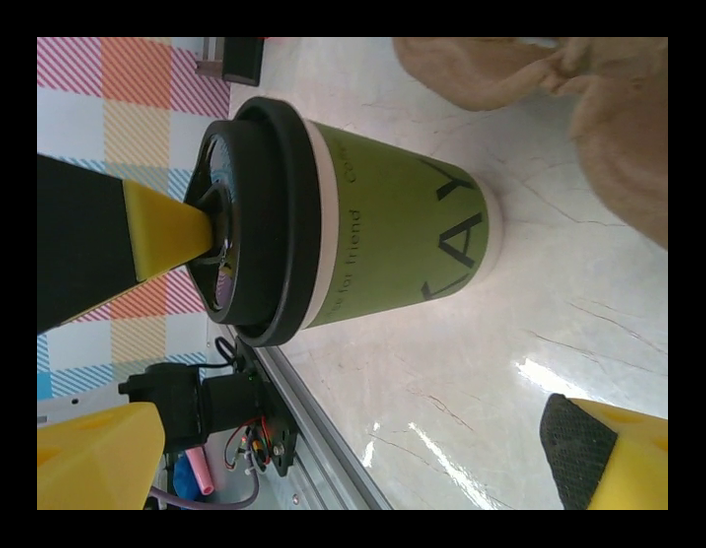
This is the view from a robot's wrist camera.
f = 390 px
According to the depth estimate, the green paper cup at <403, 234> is 0.132m from the camera.
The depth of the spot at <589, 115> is 0.100m.
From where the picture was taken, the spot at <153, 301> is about 0.675m away.
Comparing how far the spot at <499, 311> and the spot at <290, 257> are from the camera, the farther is the spot at <499, 311>.
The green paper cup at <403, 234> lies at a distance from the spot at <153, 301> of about 0.653m.
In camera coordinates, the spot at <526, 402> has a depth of 0.168m.
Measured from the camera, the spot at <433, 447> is 0.219m away.
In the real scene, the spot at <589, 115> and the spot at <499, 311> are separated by 0.098m, point to point.
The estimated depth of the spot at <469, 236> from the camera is 0.155m.
